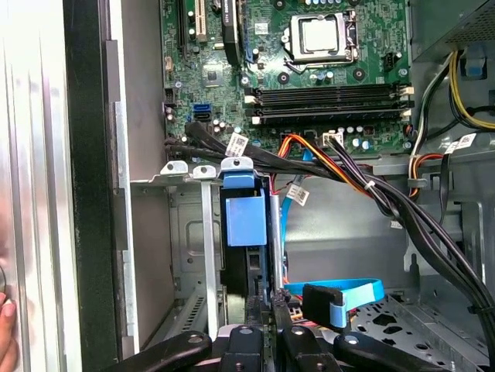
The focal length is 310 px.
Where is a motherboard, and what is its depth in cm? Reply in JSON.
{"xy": [261, 70], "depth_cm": 30.5}
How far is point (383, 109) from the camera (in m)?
0.29
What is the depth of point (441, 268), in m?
0.20
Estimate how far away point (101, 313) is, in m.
0.15
